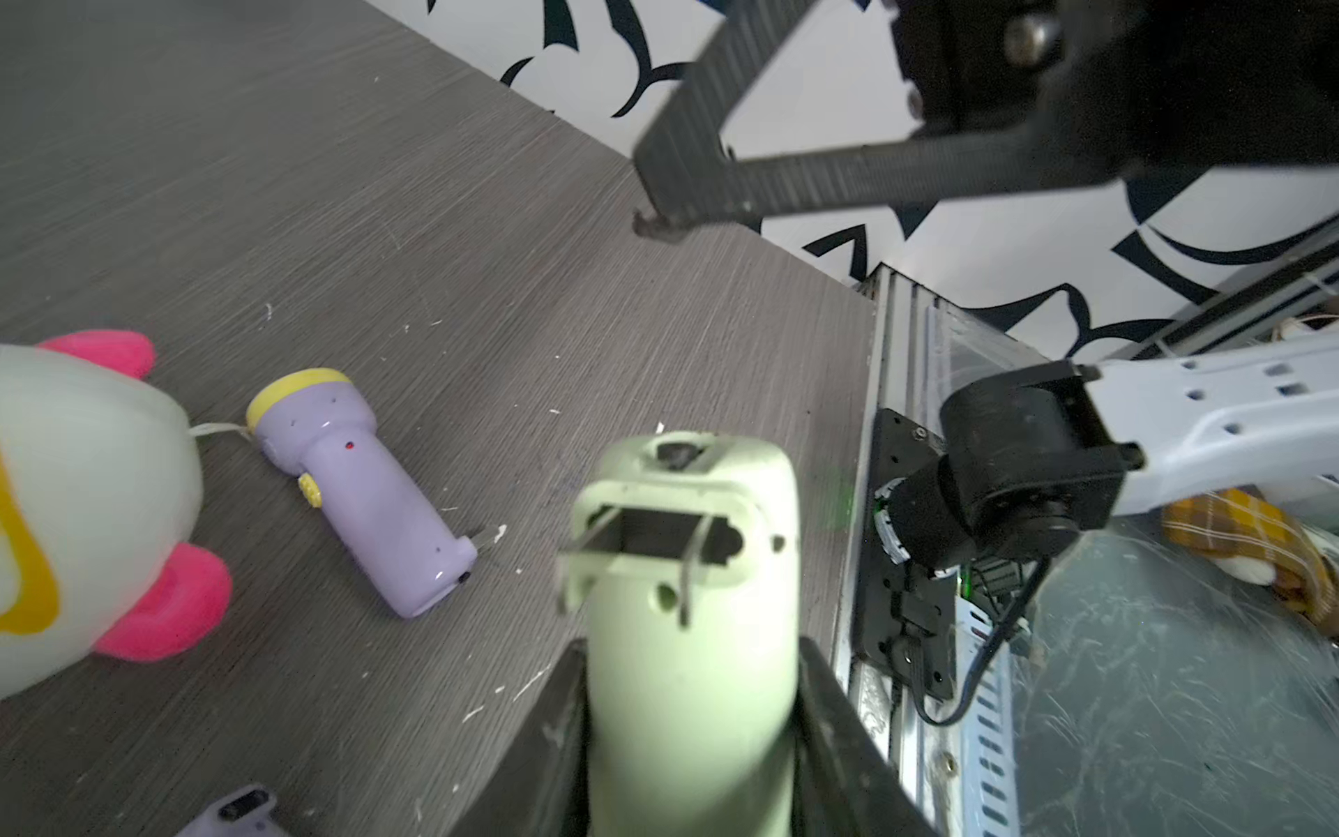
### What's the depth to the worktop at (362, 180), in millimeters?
359 mm.

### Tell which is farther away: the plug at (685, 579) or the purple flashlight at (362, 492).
The purple flashlight is the more distant one.

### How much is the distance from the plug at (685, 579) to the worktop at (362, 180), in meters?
It's about 0.427 m.

